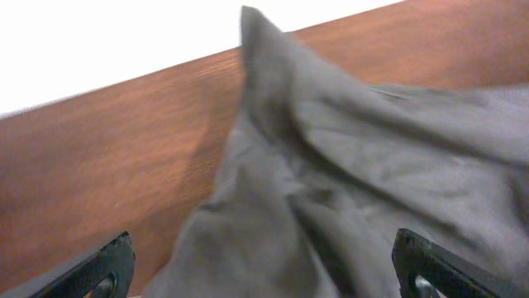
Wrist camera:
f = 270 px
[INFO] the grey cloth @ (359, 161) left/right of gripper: Right.
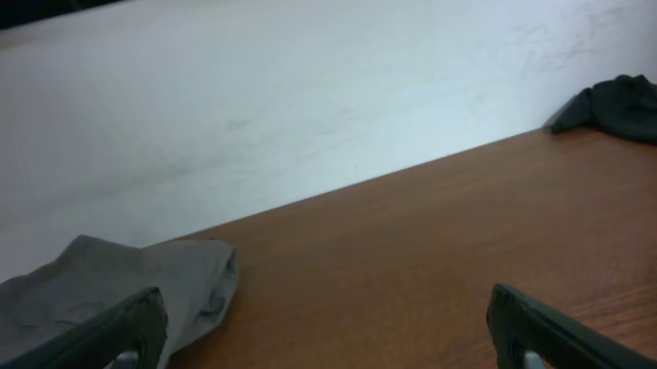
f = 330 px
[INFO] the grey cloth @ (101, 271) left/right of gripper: Left.
